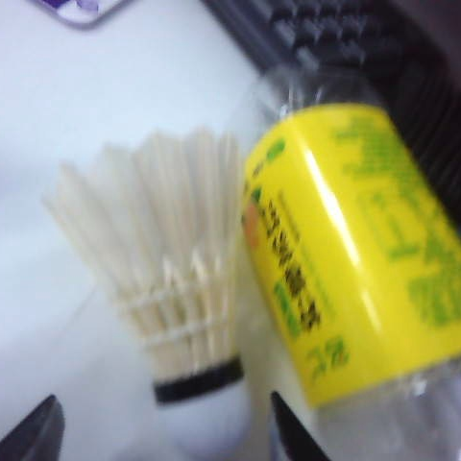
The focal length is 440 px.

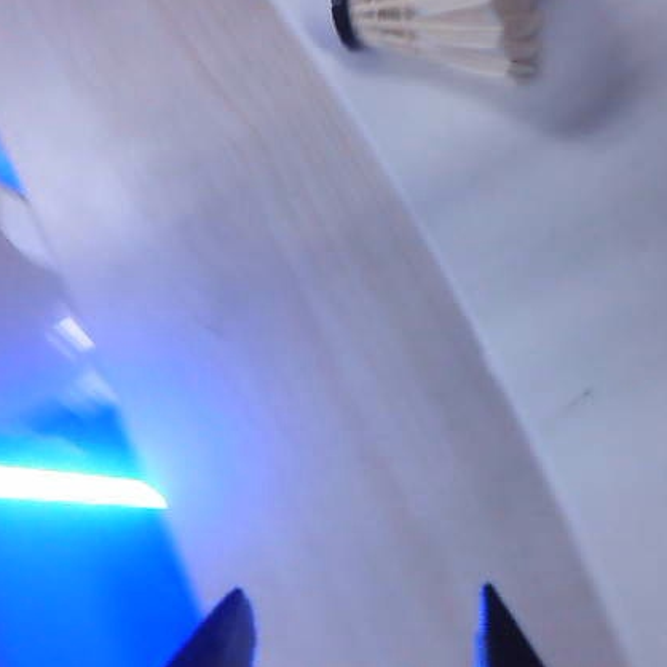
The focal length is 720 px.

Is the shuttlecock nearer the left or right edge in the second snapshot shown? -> right
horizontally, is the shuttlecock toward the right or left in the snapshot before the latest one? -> left
